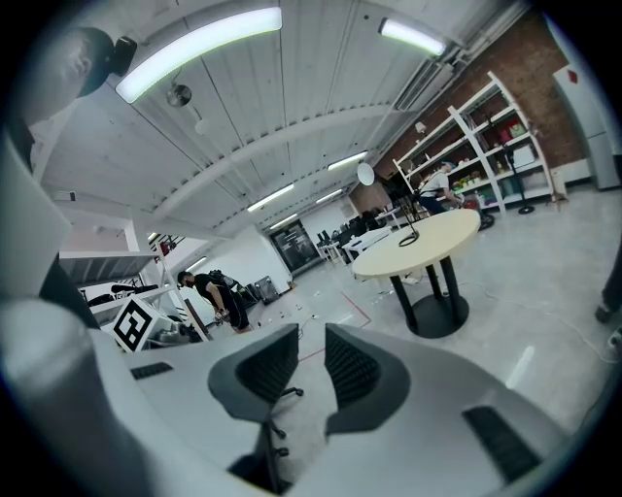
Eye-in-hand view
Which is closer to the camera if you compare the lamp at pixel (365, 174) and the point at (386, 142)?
the lamp at pixel (365, 174)
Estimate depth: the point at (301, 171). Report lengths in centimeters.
352.0 centimeters
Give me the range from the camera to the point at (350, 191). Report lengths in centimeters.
538.1 centimeters
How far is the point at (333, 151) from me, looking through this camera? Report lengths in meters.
3.294 meters
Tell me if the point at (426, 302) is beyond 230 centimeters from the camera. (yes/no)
no
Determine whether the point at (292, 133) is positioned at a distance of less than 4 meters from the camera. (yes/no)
yes
